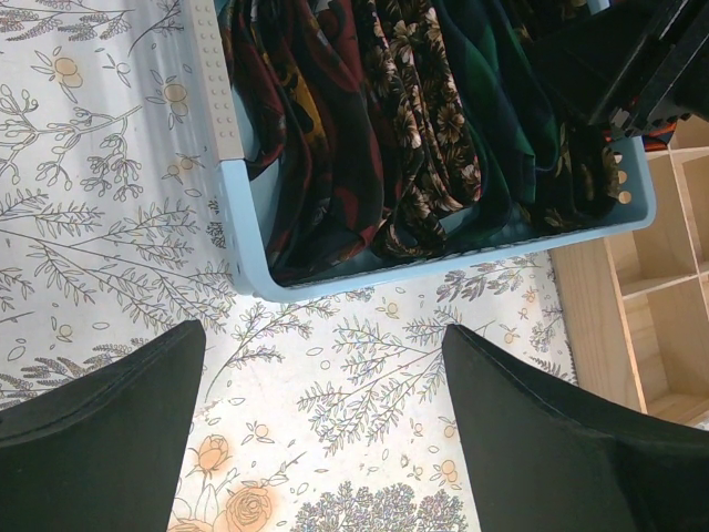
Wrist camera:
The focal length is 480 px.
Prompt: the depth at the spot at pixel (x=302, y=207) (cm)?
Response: 27 cm

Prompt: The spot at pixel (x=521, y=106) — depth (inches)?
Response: 13 in

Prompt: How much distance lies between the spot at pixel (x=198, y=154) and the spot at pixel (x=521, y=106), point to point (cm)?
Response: 22 cm

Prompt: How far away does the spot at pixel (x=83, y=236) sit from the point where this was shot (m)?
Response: 0.24 m

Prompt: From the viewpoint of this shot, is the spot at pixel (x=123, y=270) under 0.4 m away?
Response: Yes

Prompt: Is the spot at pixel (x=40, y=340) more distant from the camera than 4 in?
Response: Yes

